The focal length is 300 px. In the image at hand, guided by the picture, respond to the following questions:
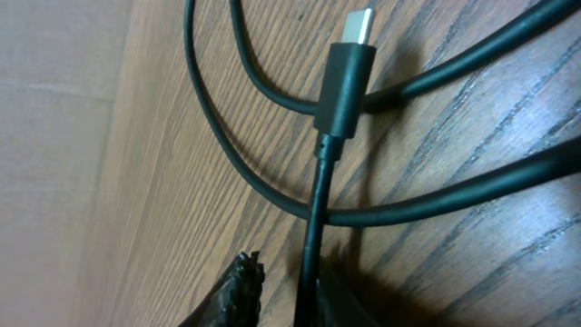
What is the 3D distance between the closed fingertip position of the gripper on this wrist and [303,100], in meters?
0.056

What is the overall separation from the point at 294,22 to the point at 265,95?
29mm

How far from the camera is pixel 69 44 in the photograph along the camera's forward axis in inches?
10.76

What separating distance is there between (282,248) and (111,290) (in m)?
0.298

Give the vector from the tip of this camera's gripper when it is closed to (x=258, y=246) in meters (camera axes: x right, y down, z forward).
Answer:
(-0.012, 0.000, 0.027)

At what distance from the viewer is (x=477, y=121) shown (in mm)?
64

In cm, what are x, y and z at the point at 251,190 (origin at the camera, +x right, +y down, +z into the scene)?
(-1.5, 1.2, 12.6)

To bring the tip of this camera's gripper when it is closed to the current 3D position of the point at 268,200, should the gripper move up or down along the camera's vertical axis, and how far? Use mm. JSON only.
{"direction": "up", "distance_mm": 21}

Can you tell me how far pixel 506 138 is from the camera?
2.36 inches

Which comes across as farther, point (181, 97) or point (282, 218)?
point (181, 97)

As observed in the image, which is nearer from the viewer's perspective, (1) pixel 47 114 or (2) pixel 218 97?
(2) pixel 218 97

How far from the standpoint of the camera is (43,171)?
34.4cm

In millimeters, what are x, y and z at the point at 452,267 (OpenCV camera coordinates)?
(38, 24, 67)

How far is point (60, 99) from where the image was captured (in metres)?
0.301

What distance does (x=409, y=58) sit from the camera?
75 mm

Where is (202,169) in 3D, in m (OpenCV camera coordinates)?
(-0.046, 0.004, 0.159)

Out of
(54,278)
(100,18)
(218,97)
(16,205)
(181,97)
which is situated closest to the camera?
(218,97)

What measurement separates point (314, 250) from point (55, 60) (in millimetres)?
327

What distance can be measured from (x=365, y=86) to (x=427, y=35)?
2.3cm

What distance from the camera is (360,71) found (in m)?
0.064

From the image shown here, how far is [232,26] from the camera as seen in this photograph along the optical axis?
0.442 ft

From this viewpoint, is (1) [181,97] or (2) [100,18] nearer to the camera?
(1) [181,97]

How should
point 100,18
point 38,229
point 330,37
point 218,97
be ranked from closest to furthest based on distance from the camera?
point 330,37 < point 218,97 < point 100,18 < point 38,229

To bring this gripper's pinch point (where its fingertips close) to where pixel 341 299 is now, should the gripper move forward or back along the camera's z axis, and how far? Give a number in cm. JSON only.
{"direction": "back", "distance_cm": 3.0}

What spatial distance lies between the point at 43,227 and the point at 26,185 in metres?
0.083

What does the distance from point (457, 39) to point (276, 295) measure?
0.332ft

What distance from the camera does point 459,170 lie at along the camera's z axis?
2.61 inches
